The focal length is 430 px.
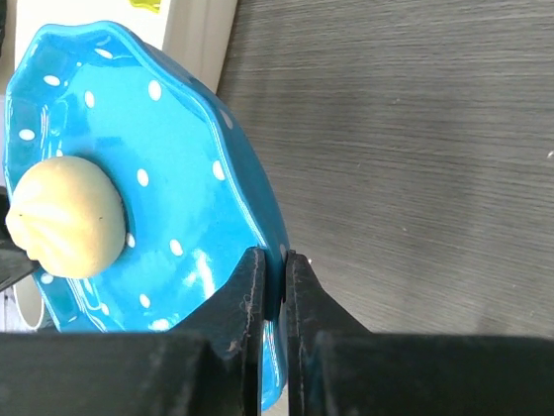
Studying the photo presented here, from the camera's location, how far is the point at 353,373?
0.102 ft

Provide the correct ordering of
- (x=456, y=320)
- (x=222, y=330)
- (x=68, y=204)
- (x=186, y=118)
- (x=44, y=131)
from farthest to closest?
(x=456, y=320) > (x=44, y=131) > (x=68, y=204) > (x=186, y=118) > (x=222, y=330)

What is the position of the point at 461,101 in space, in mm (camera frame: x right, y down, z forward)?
(106, -61, 244)

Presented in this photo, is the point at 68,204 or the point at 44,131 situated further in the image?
the point at 44,131

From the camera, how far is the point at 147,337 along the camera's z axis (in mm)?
33

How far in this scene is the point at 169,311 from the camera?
197 millimetres

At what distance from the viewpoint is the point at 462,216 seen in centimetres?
24.8

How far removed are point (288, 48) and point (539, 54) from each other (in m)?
0.172

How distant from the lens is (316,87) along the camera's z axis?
31.0cm

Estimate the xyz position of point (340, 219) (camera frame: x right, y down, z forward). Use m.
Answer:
(0.045, 0.008, 0.303)

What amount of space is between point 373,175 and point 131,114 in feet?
0.544

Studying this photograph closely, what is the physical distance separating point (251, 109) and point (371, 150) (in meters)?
0.117

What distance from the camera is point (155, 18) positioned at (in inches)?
16.84

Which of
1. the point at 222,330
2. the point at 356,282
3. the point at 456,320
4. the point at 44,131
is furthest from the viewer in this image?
the point at 356,282

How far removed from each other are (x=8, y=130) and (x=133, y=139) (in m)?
0.081

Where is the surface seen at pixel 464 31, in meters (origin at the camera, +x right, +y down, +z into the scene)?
(0.107, -0.101, 0.241)

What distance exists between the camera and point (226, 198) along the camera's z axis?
0.511ft

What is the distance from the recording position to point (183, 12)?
0.993ft

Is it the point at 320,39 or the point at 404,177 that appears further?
the point at 320,39

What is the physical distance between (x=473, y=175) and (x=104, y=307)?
217 mm

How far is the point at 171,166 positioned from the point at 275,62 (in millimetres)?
195

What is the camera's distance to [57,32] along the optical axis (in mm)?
164

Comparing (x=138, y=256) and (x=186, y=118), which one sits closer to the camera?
(x=186, y=118)
